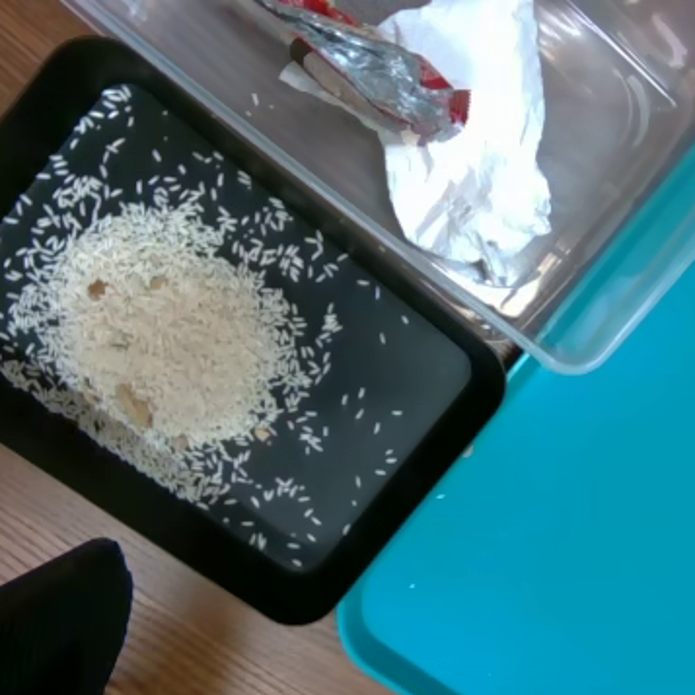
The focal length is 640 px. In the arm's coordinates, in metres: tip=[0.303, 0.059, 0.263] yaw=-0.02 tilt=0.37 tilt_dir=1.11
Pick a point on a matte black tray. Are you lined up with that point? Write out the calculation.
Matte black tray: at (291, 592)
Where the gripper would land: (357, 352)
Gap right in the image ~ -0.040 m
Gap up in the image ~ -0.141 m
Image right, in the arm's axes = (cos(yaw), sin(yaw)) = (cos(-0.02), sin(-0.02)) = (1.000, -0.020)
Image up, in the arm's axes = (-sin(yaw), cos(yaw)) = (0.020, 1.000)
Move = gap right * image right + gap up * image up = -0.040 * (1.000, -0.020) + (-0.141) * (0.020, 1.000) = (-0.043, -0.140) m
New position = tip + move = (0.303, 0.059) + (-0.043, -0.140) = (0.260, -0.081) m
Distance to move = sqrt((-0.043)**2 + (-0.140)**2) = 0.146 m
Lined up (within 0.02 m)? 0.146 >= 0.02, so no
